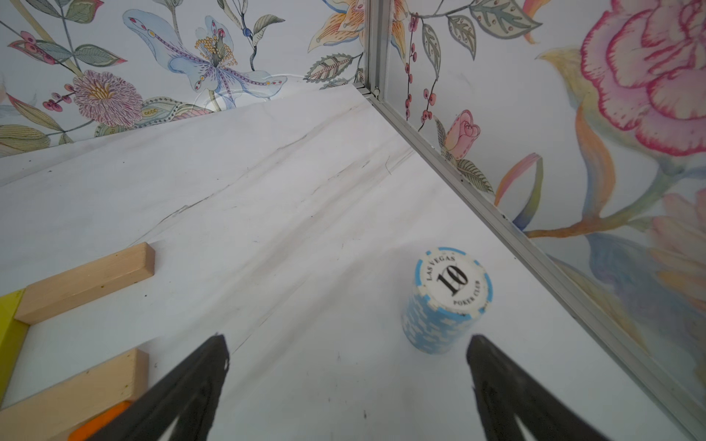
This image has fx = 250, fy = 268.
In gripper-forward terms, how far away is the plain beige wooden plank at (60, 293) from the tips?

Approximately 8.7 centimeters

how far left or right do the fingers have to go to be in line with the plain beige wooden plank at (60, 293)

23.3 centimeters left

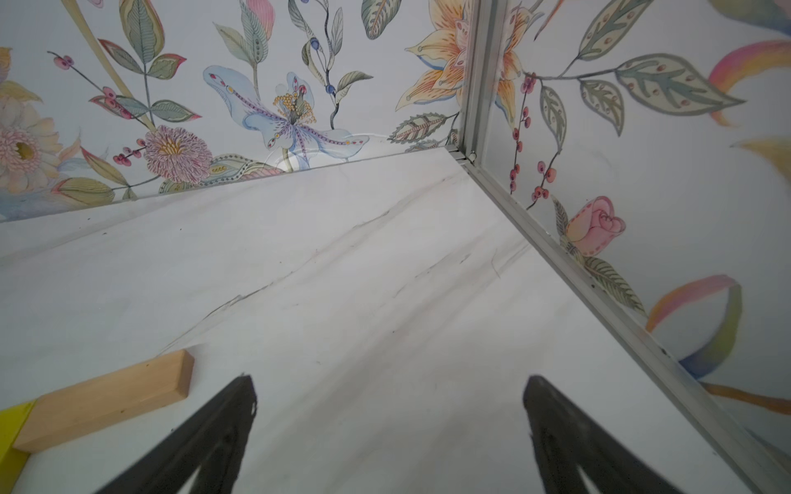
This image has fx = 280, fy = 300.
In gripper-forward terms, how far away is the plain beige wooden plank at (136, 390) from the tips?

Approximately 5.7 centimeters

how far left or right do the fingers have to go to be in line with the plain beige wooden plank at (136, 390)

16.7 centimeters left

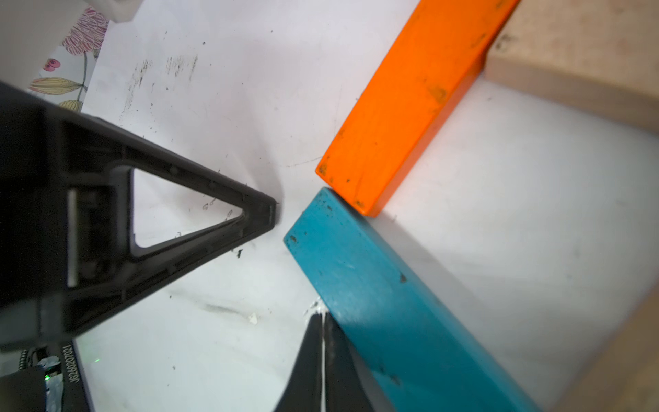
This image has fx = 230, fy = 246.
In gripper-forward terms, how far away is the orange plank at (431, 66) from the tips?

Approximately 2.5 centimeters

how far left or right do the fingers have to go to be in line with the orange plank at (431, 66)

3.6 centimeters right

